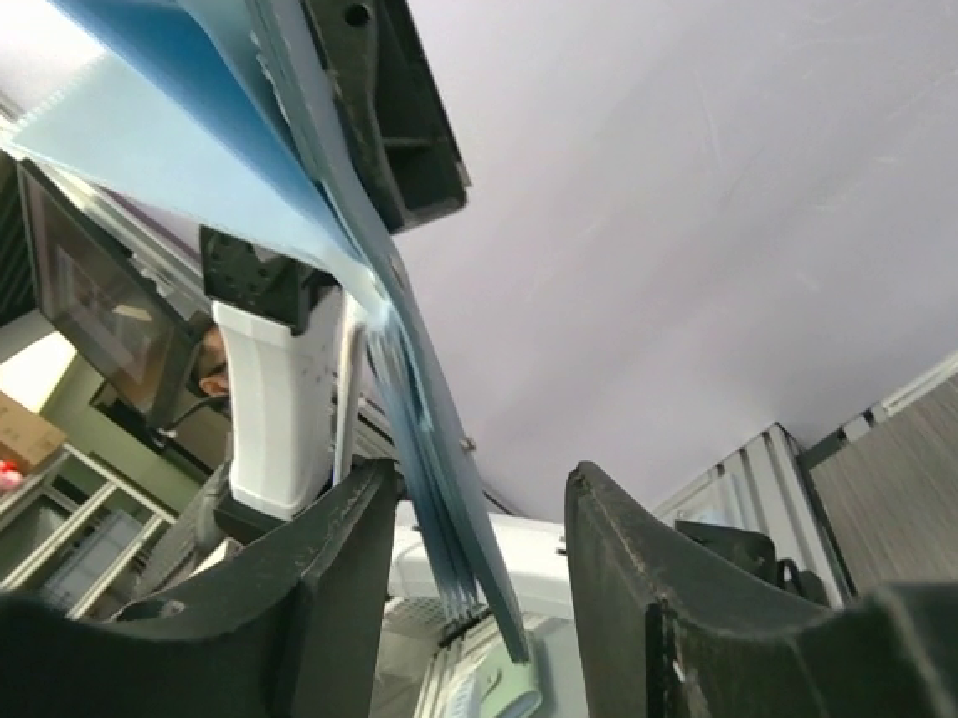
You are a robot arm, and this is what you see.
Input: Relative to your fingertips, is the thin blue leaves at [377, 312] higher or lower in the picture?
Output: higher
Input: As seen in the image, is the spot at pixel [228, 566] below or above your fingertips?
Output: below
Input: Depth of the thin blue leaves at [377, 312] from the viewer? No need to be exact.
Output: 13 centimetres
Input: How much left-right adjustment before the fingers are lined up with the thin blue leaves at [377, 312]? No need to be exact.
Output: left by 2 centimetres
